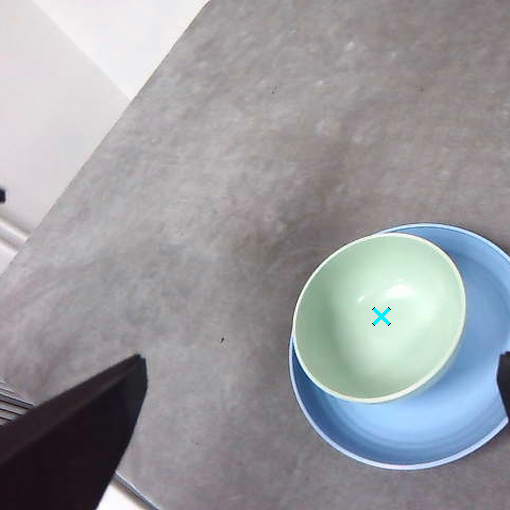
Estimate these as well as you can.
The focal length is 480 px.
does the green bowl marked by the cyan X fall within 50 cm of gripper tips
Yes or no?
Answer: yes
